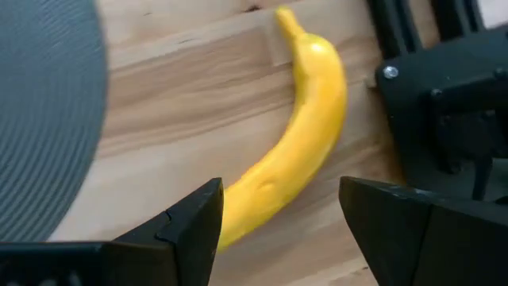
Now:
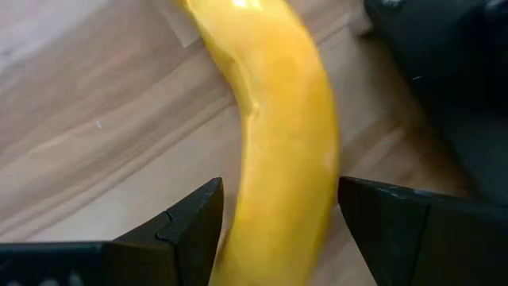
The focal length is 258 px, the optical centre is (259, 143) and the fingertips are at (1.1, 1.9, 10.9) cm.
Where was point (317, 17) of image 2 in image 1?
[351, 71]
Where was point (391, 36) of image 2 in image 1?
[384, 93]
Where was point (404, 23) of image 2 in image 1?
[392, 89]
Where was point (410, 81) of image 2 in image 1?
[389, 118]
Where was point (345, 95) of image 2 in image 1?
[353, 118]
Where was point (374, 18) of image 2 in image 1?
[378, 82]
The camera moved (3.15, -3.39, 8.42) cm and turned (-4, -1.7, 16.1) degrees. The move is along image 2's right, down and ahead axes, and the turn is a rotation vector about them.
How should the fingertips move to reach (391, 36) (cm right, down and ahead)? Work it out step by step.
In image 1: (384, 93)
Lens distortion: small
Without the rotation = (384, 93) rotated by (4, 1.7, -16.1) degrees = (374, 38)
Parallax in x = 374 − 391 = -17 px
Pixels from centre = 374 − 259 = 115 px
Depth = (focal length × move right − pixels from centre × move ahead) / parallax = (258 × 3.15 − 115 × 8.42) / (-17) = (812.7 − 968.3) / (-17) = -155.6 / (-17) = 9.2 cm
Right of the camera = (x − centre x) × depth / focal length = (391 − 259) × 9.2 / 258 = 4.7 cm
Down from the camera = (y − centre y) × depth / focal length = (36 − 143) × 9.2 / 258 = -3.8 cm
From the fingertips = (right, down, depth) − fingertips = (4.7, -3.8, 9.2) − (1.1, 1.9, 10.9) = (3.6, -5.7, -1.7) cm
Would the fingertips close on that exact spot? no
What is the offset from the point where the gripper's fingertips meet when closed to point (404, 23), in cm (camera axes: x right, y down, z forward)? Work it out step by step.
In image 1: (392, 89)
Lens distortion: small
Without the rotation = (392, 89) rotated by (4, 1.7, -16.1) degrees = (381, 32)
Parallax in x = 381 − 404 = -23 px
Pixels from centre = 381 − 259 = 122 px
Depth = (focal length × move right − pixels from centre × move ahead) / parallax = (258 × 3.15 − 122 × 8.42) / (-23) = (812.7 − 1027.24) / (-23) = -214.54 / (-23) = 9.3 cm
Right of the camera = (x − centre x) × depth / focal length = (404 − 259) × 9.3 / 258 = 5.2 cm
Down from the camera = (y − centre y) × depth / focal length = (23 − 143) × 9.3 / 258 = -4.3 cm
From the fingertips = (right, down, depth) − fingertips = (5.2, -4.3, 9.3) − (1.1, 1.9, 10.9) = (4.1, -6.2, -1.6) cm
Would the fingertips close on that exact spot? no
